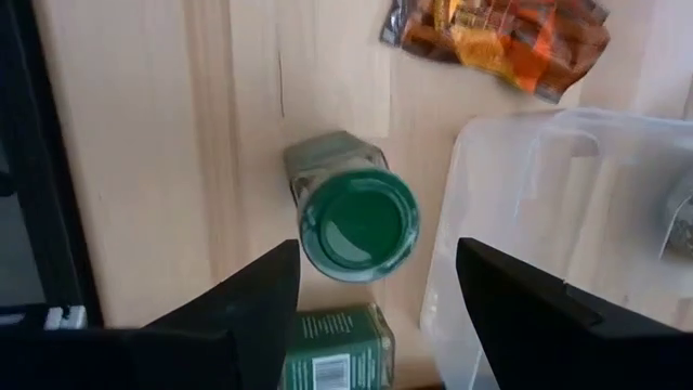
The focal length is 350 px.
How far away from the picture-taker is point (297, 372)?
0.211 m

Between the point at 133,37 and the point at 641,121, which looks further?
the point at 641,121

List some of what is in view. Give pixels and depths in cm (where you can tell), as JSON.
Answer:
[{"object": "clear bin", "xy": [563, 217]}, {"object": "green-lidded jar", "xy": [356, 221], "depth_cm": 12.2}]

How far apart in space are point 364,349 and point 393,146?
0.427 feet

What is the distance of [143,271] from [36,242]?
0.059m

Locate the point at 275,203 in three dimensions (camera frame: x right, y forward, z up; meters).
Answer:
(-0.045, 0.226, -0.006)

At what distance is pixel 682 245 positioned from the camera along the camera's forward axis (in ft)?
0.914

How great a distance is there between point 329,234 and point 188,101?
5.31 inches

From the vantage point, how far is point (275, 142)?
216 mm

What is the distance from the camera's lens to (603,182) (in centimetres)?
26.6

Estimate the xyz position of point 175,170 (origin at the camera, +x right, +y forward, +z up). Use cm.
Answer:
(-10.2, 21.0, 1.4)

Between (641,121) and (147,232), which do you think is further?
(641,121)

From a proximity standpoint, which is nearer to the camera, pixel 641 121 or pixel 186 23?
pixel 186 23

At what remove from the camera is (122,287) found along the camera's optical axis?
0.734 ft

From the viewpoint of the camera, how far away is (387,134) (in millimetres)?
227

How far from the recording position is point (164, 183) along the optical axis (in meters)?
0.211

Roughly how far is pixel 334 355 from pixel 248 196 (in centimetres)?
11.2

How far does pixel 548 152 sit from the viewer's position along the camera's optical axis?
0.823ft
